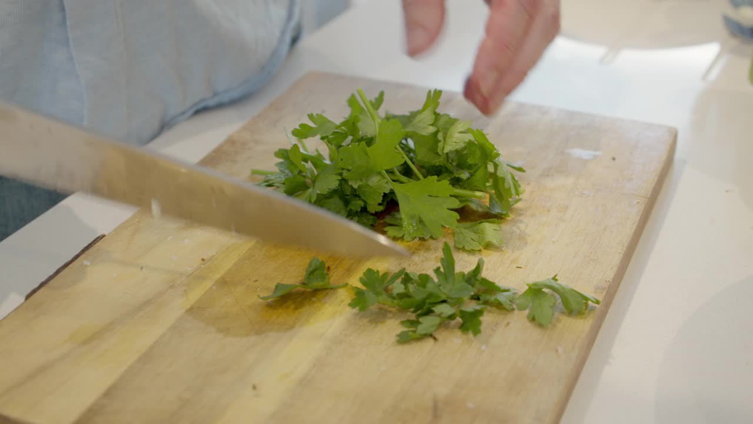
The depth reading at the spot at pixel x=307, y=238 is 48.9 centimetres.
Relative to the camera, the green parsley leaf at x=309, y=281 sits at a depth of 53.8 centimetres.
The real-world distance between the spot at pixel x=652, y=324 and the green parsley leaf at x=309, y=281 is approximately 16.3 centimetres.
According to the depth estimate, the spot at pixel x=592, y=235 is 57.2 centimetres from the camera.
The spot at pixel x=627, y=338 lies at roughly 53.7 centimetres from the camera.
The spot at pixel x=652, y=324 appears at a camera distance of 54.5 centimetres.
